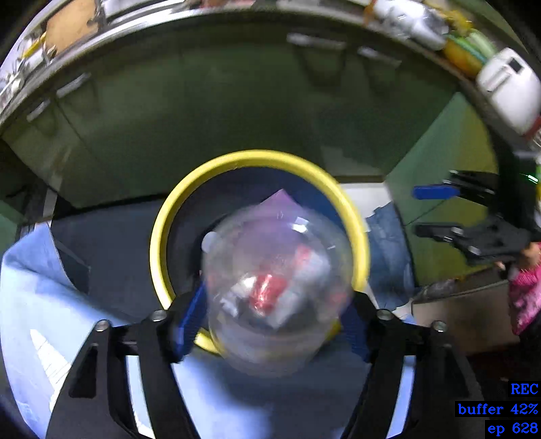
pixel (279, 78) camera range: 47.5 centimeters
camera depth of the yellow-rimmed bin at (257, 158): 25.1 centimeters
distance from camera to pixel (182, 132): 60.2 centimeters
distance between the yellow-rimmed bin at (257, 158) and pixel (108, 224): 104.3 centimeters
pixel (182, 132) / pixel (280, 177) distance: 50.7 centimeters
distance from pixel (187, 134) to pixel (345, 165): 72.4 centimeters
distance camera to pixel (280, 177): 27.6 centimeters
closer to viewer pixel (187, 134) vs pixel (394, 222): pixel (187, 134)
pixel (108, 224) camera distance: 86.8 centimeters
